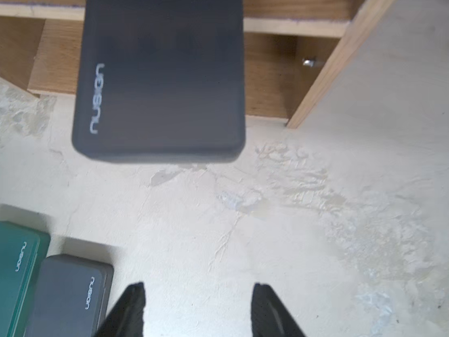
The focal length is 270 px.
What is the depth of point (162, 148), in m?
0.102
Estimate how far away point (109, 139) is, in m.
0.105
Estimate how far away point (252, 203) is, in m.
0.285
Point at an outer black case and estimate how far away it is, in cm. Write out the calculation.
Location: (160, 101)
Edge pixels: (83, 33), (242, 34)
Size in pixels = √((242 − 83)² + (34 − 33)²) = 159 px
True size ≈ 6.6 cm
Depth = focal length × true size ÷ size in pixels = 270 × 6.6 ÷ 159 = 11.2 cm
